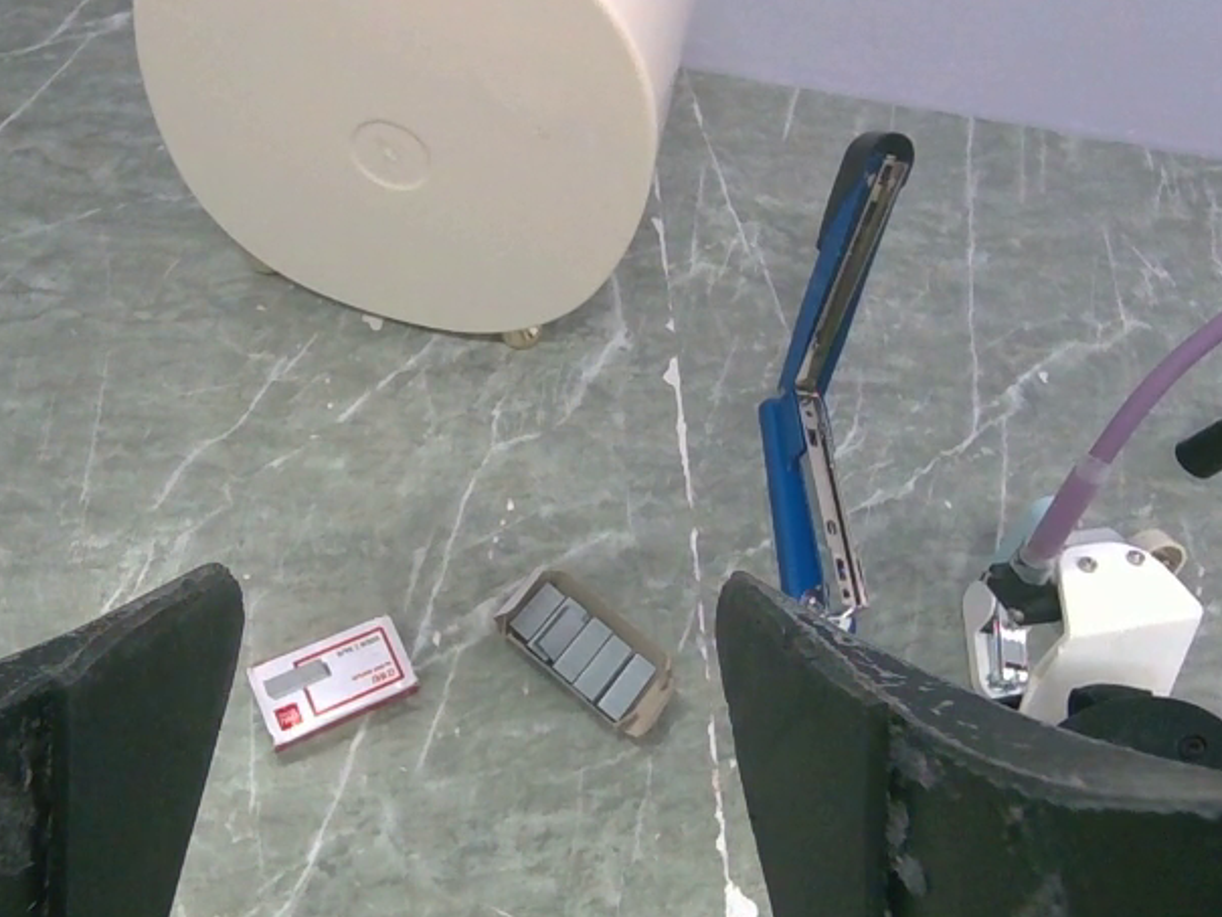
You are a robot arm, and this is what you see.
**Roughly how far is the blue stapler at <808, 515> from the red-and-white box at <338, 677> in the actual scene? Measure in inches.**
10.2 in

